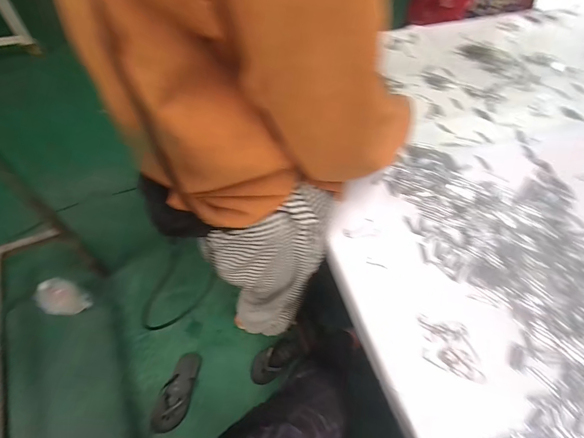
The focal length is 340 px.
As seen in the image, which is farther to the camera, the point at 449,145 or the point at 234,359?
the point at 234,359

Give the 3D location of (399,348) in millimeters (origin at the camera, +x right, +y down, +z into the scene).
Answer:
(148, 178, 465)

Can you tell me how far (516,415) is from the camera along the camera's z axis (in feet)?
1.39

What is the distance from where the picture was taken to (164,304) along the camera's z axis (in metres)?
1.28

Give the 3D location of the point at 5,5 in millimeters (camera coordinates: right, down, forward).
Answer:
(-1649, -1228, 1946)

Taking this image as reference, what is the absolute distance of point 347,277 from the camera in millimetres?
519

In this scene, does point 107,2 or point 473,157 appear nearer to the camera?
point 107,2

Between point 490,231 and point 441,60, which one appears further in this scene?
point 441,60

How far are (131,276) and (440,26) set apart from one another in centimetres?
136.6

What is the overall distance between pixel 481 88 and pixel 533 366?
0.63 meters

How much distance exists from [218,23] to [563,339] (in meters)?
0.58

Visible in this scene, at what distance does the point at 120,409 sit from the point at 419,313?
1105mm

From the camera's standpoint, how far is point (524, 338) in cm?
47.6

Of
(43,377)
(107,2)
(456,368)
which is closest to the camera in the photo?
(107,2)

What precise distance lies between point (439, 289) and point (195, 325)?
99.1 cm

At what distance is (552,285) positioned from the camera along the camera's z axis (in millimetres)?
524

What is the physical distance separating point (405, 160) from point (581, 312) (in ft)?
1.19

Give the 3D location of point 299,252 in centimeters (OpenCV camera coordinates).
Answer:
(1.2, 5.0, 50.0)

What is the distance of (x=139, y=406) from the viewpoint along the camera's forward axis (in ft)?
3.73

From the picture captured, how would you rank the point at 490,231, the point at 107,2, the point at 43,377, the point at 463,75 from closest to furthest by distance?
1. the point at 107,2
2. the point at 490,231
3. the point at 463,75
4. the point at 43,377

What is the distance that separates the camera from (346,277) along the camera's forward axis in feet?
1.70

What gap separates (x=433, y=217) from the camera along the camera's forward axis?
586 mm

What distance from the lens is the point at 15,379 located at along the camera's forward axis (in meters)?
1.12
